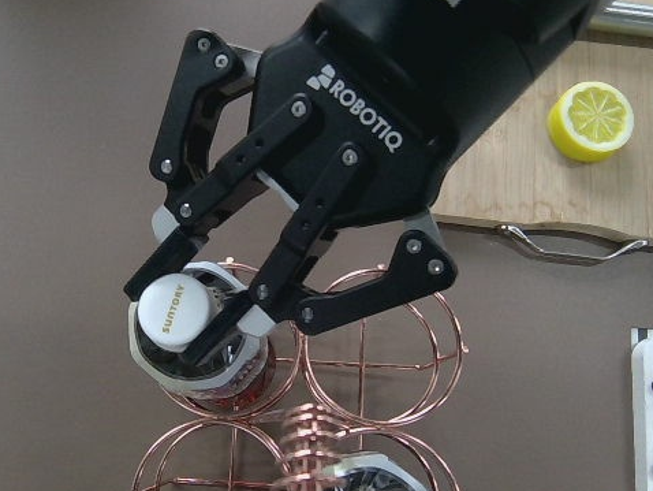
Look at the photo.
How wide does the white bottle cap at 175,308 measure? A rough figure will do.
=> Around 30 mm
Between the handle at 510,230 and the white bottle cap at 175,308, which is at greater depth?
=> The handle
